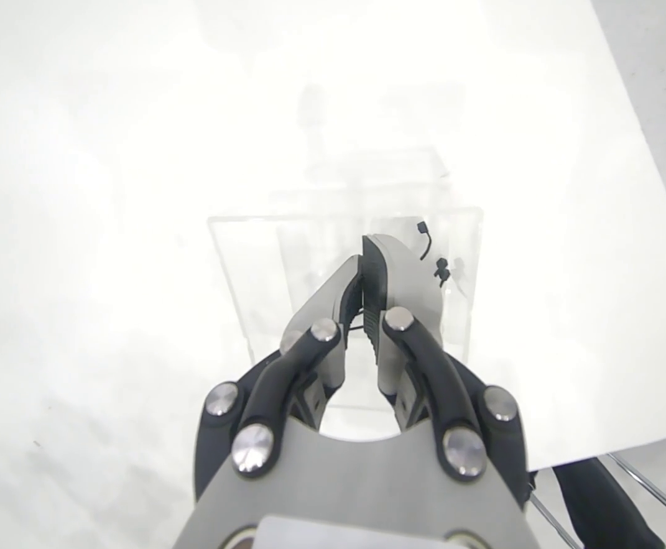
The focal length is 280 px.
measured depth of the spot at pixel <487, 417> - 6.6 cm.
measured depth of the spot at pixel <533, 430> - 16.5 cm.
measured depth of the spot at pixel <483, 274> - 12.7 cm.
measured depth of the spot at pixel <566, 94> - 8.7 cm.
measured depth of the spot at pixel <138, 544> - 38.8 cm.
measured depth of the spot at pixel <369, 2> - 9.1 cm.
